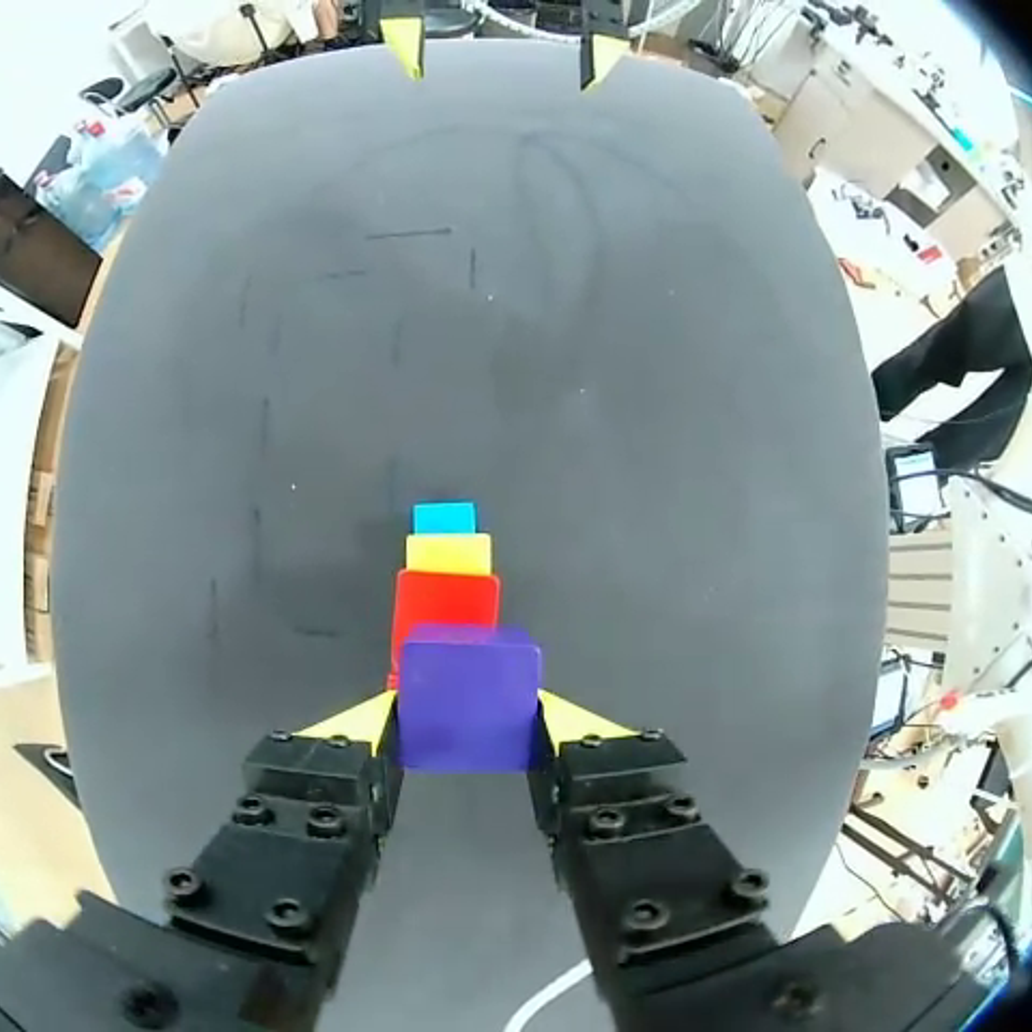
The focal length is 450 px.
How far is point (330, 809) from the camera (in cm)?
6.7
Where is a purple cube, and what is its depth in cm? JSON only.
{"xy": [469, 678], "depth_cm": 9.0}
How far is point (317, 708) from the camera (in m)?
0.249
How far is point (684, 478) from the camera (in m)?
0.253
